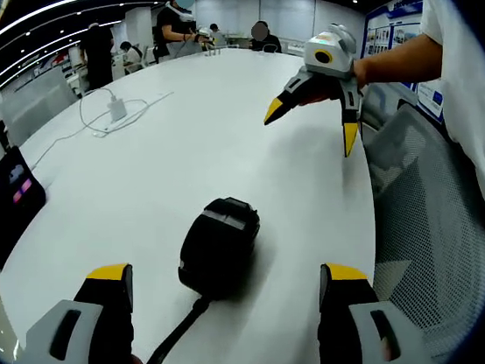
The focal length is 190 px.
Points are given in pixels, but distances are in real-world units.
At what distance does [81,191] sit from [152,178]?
0.487ft

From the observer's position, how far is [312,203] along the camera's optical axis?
253 mm

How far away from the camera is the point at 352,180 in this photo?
29.0cm

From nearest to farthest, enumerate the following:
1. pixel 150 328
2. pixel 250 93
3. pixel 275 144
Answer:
1. pixel 150 328
2. pixel 275 144
3. pixel 250 93

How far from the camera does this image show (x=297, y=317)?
0.149 m

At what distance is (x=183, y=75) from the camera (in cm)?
70.8

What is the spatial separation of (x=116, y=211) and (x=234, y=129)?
27.0 cm

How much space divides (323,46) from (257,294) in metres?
0.321

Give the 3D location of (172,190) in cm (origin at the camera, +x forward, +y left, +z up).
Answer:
(25.4, 10.1, -1.2)

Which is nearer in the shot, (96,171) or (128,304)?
(128,304)

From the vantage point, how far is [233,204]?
143 mm

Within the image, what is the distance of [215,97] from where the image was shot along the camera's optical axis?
1.647ft

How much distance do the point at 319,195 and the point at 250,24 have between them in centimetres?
602.6

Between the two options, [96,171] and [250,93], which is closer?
[96,171]

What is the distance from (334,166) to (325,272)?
26.4cm

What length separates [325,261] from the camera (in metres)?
0.195

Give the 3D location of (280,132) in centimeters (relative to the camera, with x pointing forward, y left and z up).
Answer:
(37.6, -8.1, 10.4)

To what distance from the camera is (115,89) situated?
2.096 feet

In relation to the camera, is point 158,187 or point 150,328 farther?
point 158,187

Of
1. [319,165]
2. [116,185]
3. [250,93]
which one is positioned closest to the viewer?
[116,185]

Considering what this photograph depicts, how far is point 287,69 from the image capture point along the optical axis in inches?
35.27

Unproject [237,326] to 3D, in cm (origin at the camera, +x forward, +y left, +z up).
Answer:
(14.2, 0.3, -14.4)

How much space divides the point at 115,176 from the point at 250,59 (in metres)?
1.211
